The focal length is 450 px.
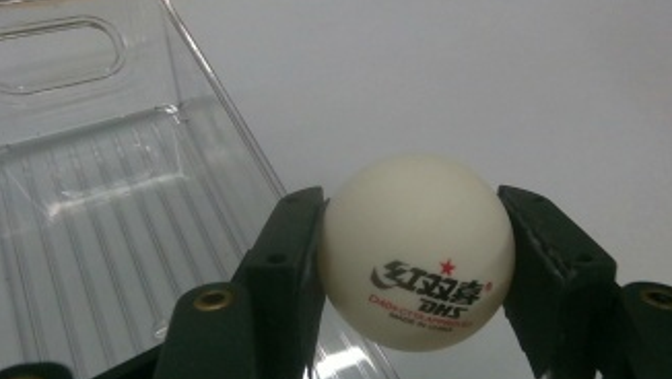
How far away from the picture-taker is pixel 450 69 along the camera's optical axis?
1.011ft

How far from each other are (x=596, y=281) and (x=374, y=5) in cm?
32.4

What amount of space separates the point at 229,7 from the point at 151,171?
0.150 m

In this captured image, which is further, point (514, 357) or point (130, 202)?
point (130, 202)

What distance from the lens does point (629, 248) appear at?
0.765 feet

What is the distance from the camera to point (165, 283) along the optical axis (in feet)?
0.649

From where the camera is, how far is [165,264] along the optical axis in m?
0.203

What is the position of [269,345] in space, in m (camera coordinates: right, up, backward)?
(-0.011, -0.027, -0.077)

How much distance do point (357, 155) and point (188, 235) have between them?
9.8 centimetres

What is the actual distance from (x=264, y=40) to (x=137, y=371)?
268 millimetres

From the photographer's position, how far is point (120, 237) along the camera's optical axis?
8.20 inches

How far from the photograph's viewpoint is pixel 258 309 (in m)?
0.076

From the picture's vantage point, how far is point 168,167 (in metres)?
0.234

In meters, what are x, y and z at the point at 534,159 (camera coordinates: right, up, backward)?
(0.122, 0.018, -0.265)

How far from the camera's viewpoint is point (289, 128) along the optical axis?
0.847ft

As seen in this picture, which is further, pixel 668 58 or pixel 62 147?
pixel 668 58
